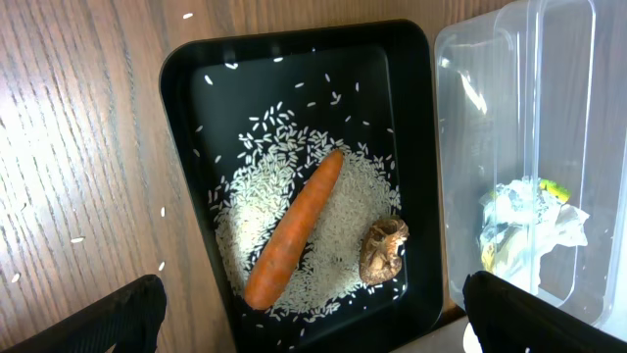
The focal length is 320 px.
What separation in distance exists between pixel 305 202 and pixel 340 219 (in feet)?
0.156

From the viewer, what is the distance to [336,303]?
294 millimetres

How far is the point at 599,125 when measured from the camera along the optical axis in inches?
16.43

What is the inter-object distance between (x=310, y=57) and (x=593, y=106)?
1.304 feet

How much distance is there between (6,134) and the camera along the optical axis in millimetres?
179

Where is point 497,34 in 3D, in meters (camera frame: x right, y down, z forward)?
(0.174, -0.136, 0.302)

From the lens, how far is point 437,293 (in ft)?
0.963

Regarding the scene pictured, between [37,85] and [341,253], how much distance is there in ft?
0.790

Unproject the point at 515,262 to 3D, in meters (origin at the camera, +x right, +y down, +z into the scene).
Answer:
(0.213, 0.090, 0.336)

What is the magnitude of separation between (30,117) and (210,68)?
0.106 metres

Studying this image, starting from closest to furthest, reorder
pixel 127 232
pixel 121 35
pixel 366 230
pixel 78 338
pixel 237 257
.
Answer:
pixel 78 338
pixel 121 35
pixel 127 232
pixel 237 257
pixel 366 230

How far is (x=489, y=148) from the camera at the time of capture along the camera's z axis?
0.329 metres

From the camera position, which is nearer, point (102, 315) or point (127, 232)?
point (102, 315)

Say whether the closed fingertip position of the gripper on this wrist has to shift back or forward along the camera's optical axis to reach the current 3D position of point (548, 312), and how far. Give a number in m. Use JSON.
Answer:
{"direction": "back", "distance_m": 0.029}

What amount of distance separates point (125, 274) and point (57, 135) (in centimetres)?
10.0

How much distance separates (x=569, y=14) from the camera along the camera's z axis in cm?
34.7

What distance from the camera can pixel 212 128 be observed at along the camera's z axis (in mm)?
220

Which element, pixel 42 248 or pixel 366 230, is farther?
pixel 366 230

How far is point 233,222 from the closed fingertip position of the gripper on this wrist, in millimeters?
156

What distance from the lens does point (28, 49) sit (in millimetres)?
175

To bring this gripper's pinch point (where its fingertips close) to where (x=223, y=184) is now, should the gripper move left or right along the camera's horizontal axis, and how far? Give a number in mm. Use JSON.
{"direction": "left", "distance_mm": 66}

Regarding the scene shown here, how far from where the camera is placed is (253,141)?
233mm

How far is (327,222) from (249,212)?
6.8 centimetres

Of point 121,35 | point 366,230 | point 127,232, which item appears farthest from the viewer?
point 366,230

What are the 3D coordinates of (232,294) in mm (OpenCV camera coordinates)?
(-66, 93, 251)

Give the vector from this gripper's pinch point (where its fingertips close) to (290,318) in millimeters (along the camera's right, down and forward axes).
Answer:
(-21, 89, 182)

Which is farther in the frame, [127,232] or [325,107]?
[325,107]
